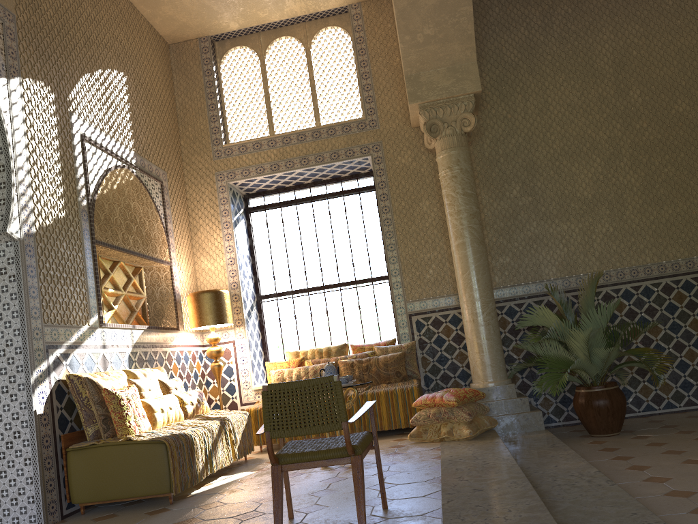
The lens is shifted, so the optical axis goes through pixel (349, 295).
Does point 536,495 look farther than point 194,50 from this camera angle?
No

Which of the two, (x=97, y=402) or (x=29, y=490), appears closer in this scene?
(x=29, y=490)

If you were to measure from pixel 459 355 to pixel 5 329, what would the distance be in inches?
280

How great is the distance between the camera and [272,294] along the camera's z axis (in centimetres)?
1232

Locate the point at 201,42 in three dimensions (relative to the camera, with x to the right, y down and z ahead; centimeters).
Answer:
(-293, -501, 1196)

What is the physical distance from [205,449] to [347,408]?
1.82m

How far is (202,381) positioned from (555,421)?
634 cm

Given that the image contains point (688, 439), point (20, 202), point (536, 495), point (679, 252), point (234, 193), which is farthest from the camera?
point (234, 193)

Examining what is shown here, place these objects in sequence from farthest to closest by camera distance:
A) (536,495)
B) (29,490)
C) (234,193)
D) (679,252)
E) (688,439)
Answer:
1. (234,193)
2. (679,252)
3. (688,439)
4. (29,490)
5. (536,495)

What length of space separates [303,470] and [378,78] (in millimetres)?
7411

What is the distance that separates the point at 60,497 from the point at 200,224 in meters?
6.16

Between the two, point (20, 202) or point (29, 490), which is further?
point (20, 202)

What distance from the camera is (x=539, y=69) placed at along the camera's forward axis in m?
10.9

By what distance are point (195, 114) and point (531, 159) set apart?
6.46 meters

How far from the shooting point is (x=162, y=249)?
404 inches

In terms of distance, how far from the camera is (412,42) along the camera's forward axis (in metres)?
9.85

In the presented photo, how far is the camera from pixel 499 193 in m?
10.9

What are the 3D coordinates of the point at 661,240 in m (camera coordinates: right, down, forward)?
(5.39, -0.95, 10.40)

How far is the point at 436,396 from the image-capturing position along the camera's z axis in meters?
8.53

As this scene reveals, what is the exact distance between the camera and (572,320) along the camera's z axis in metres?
9.51

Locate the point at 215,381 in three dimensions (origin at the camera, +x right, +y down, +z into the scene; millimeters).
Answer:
(-2522, 1605, 11363)

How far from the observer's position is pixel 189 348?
424 inches

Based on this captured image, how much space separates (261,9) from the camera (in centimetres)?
1132
